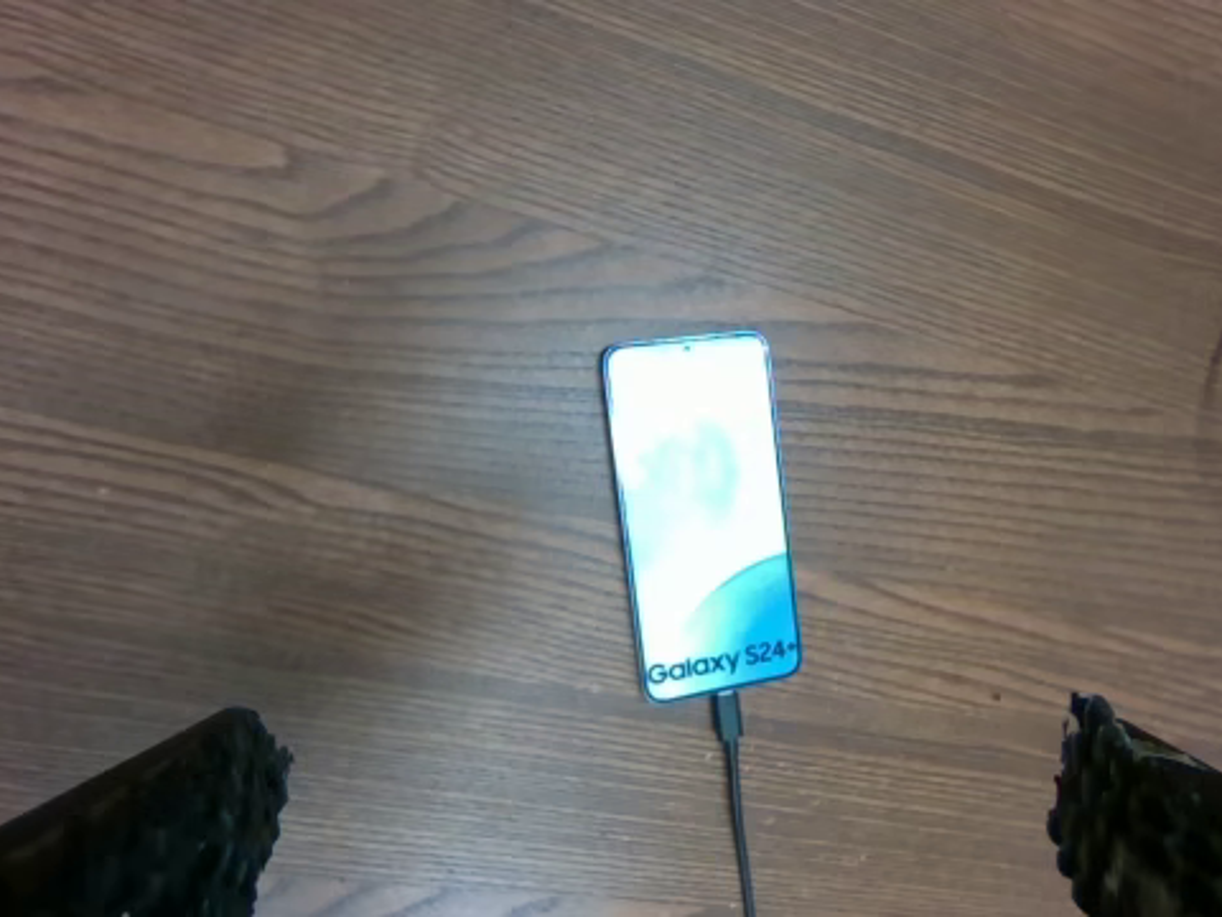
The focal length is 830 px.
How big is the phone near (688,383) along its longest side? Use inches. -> 6.1in
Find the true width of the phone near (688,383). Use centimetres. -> 7.5cm
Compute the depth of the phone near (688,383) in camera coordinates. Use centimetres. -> 36.0cm
